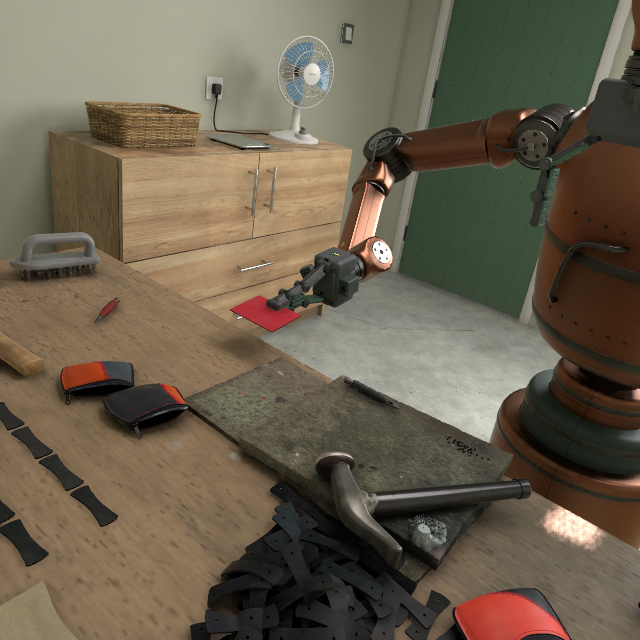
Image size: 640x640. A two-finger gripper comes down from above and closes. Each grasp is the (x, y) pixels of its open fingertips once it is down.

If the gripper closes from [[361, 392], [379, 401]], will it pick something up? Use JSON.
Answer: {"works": false, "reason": "too_narrow"}

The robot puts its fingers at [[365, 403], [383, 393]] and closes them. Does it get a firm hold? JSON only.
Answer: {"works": true}

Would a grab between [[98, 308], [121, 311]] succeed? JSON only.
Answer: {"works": true}

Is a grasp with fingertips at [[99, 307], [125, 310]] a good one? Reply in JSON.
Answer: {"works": true}

